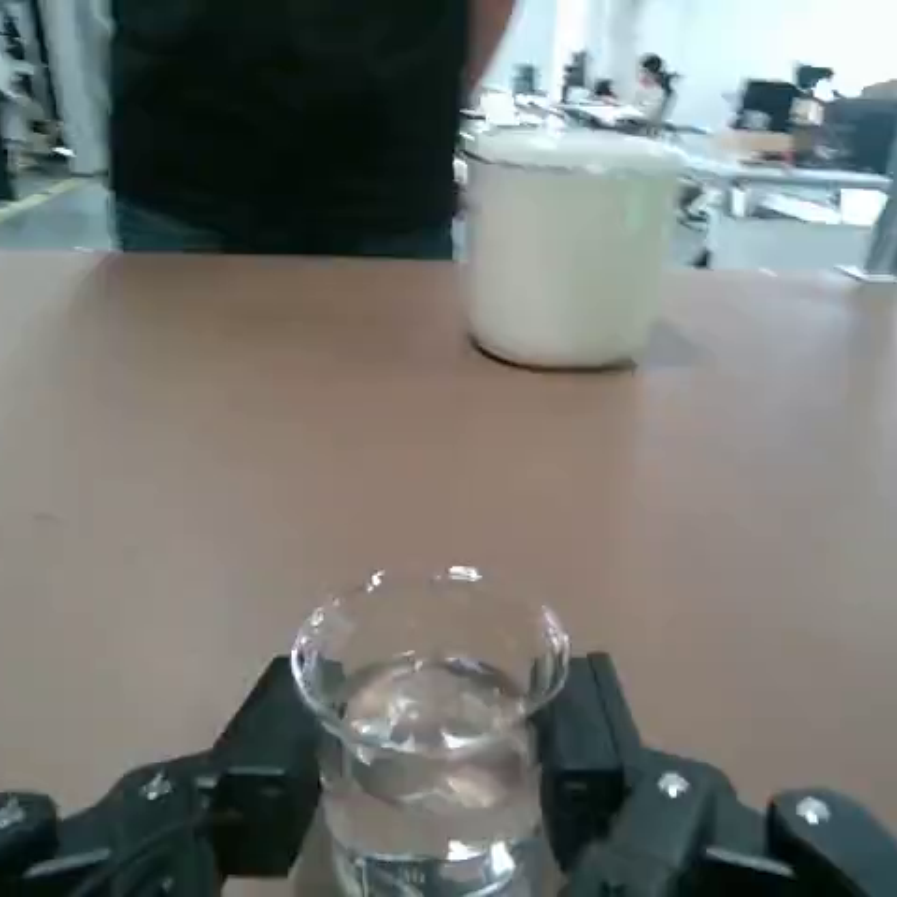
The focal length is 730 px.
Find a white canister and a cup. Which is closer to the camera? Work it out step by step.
White canister: pixel (570, 225), depth ≈ 41.9 cm
Cup: pixel (417, 793), depth ≈ 11.9 cm
Compare the depths: 11.9 < 41.9
Answer: cup
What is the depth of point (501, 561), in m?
0.277
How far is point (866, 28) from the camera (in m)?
5.013
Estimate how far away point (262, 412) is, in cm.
38.5
